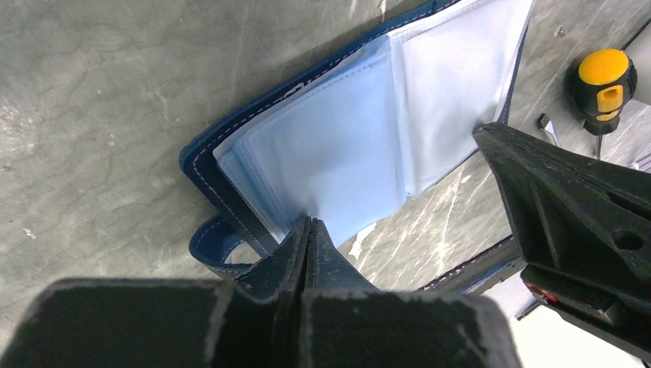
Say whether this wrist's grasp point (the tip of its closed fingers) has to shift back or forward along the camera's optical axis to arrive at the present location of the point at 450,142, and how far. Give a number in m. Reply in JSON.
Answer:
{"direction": "forward", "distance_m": 0.022}

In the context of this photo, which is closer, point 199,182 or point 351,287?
point 351,287

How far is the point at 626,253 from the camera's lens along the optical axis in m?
0.125

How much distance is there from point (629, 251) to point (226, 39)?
0.161m

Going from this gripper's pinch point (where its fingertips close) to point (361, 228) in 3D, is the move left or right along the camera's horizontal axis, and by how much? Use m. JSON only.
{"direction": "right", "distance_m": 0.025}

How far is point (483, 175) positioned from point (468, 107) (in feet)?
0.282

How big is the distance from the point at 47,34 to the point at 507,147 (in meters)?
0.178

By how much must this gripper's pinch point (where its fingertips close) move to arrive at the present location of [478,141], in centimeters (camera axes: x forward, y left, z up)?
(2.7, -8.9, 4.1)

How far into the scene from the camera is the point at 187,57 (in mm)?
91

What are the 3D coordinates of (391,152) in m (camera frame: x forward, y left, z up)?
(0.150, -0.030, 0.015)

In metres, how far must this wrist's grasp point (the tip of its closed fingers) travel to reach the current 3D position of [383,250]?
0.091

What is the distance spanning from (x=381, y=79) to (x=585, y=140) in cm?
27.2

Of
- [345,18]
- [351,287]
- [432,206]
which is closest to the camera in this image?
[351,287]

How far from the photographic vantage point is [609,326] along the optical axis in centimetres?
14.5

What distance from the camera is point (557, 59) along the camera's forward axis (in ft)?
0.616

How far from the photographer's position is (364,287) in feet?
0.254

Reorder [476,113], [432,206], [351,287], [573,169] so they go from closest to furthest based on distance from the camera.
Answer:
[351,287]
[573,169]
[476,113]
[432,206]

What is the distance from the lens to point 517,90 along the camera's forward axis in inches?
7.31

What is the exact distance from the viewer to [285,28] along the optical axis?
3.93 inches

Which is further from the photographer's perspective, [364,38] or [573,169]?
[573,169]

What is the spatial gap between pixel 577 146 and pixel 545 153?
0.183 metres

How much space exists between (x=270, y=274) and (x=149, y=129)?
57mm

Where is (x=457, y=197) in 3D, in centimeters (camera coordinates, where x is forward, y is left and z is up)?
(23.1, -9.2, -0.8)

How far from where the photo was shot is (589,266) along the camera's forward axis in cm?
15.4

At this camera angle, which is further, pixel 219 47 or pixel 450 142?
pixel 450 142

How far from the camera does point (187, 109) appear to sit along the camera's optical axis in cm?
10.0

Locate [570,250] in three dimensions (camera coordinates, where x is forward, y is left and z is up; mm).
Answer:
(163, -123, -32)
